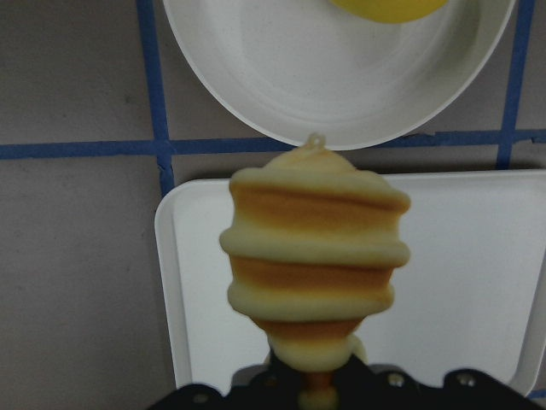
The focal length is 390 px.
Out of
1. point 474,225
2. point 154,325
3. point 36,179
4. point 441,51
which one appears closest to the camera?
point 441,51

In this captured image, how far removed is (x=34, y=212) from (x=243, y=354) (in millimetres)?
193

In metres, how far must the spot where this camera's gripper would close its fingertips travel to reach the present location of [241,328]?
0.168

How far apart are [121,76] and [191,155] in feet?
0.214

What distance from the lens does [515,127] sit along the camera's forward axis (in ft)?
0.889

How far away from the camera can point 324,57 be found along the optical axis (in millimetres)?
248

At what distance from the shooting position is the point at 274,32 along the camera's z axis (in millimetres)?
241

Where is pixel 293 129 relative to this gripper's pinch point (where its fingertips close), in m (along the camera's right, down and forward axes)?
(-0.001, -0.106, 0.089)

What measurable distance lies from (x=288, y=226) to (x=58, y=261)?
0.808 feet

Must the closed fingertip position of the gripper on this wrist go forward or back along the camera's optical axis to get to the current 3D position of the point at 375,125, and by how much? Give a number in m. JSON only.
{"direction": "forward", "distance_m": 0.091}

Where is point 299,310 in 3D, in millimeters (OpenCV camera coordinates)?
(6, 31, 112)

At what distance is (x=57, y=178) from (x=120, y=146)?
0.051m

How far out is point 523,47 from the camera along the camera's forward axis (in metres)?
0.253

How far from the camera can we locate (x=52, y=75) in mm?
248

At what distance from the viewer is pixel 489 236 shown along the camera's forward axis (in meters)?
0.297

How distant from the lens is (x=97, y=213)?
0.920 feet

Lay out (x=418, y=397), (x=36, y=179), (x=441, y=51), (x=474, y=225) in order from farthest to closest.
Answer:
(x=474, y=225), (x=36, y=179), (x=441, y=51), (x=418, y=397)

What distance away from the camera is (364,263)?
0.115 m

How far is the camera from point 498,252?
0.992 ft

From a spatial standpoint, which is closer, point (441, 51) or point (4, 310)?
point (441, 51)

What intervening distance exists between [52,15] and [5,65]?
44 mm

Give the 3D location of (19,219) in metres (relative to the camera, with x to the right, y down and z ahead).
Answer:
(-0.184, 0.013, 0.280)

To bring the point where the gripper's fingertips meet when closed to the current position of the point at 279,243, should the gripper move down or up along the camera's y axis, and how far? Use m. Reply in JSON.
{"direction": "up", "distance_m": 0.048}

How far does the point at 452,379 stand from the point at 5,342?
1.126 ft

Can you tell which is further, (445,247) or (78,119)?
(445,247)

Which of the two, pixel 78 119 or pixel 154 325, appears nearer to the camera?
pixel 78 119

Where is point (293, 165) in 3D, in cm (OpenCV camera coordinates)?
(0.5, -1.2, 12.5)
